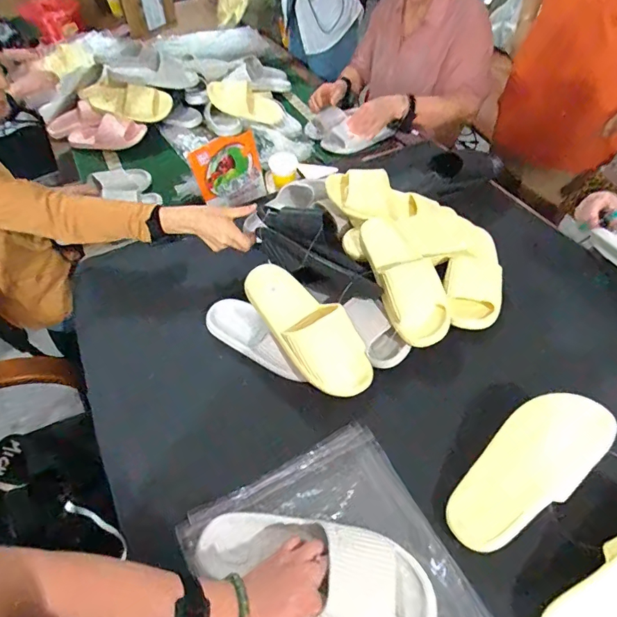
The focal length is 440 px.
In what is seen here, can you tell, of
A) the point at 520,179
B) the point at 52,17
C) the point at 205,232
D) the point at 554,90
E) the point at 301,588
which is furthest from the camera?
the point at 52,17

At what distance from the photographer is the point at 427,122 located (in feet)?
4.140

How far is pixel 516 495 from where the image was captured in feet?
1.808

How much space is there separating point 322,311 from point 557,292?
413 mm

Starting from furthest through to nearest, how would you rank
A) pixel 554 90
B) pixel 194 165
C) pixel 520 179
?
pixel 520 179 → pixel 554 90 → pixel 194 165

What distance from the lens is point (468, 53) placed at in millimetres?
1204

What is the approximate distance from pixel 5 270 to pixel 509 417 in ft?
3.849

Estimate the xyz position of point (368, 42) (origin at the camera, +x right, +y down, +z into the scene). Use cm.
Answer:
(19.7, -87.2, 143.3)

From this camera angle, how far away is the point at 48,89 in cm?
157.4

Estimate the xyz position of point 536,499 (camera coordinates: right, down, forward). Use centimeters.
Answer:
(28.4, 23.8, 54.4)

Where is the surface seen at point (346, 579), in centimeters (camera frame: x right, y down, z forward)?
(4.3, 30.8, 49.7)

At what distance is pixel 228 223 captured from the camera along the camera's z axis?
2.727 ft

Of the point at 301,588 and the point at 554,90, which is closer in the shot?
the point at 301,588

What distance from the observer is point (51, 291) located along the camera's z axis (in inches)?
45.67

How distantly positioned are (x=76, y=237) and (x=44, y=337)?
0.712 meters

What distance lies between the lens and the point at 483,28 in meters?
1.183

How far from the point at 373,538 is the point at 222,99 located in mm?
1336

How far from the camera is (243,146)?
102.7 centimetres

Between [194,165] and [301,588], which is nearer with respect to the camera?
[301,588]

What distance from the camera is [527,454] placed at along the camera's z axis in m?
0.574

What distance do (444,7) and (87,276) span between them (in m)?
1.175

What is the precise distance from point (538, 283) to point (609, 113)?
648 mm

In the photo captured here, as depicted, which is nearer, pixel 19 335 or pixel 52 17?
pixel 19 335
